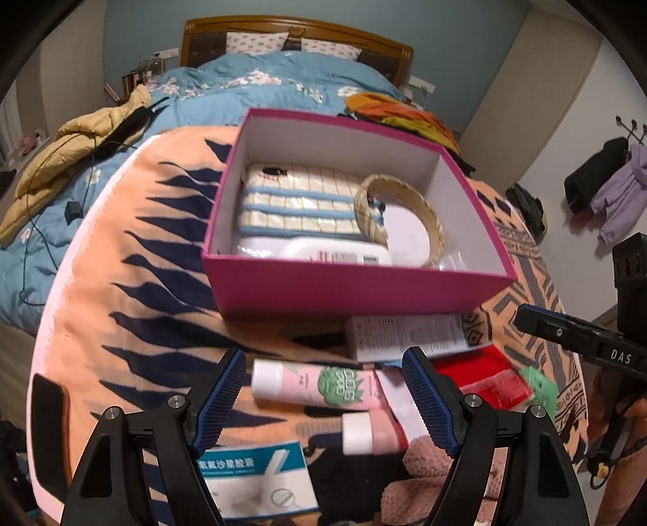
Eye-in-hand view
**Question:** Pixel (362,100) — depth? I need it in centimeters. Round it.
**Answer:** It's about 81 centimeters away.

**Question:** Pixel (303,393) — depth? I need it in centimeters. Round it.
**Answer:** It's about 19 centimeters away.

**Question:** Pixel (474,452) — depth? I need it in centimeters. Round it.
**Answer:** It's about 5 centimeters away.

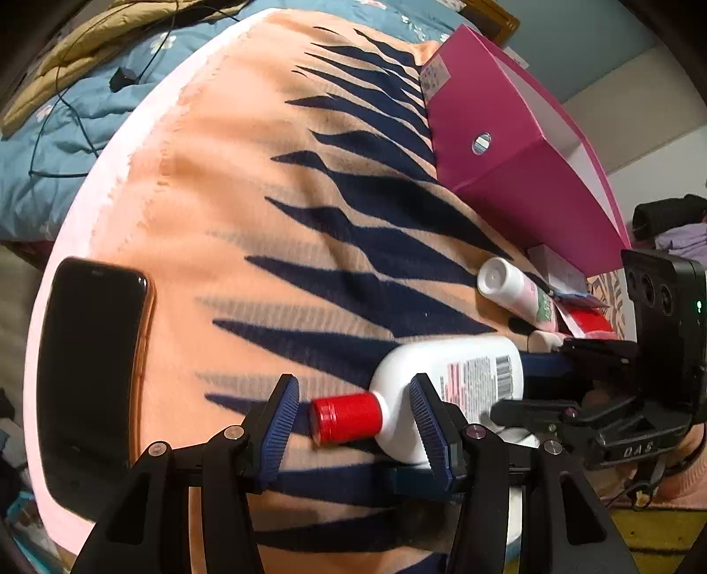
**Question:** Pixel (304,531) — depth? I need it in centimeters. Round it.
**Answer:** It's about 11 centimeters away.

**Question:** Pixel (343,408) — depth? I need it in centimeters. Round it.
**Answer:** It's about 12 centimeters away.

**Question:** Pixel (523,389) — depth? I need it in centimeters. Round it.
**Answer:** It's about 18 centimeters away.

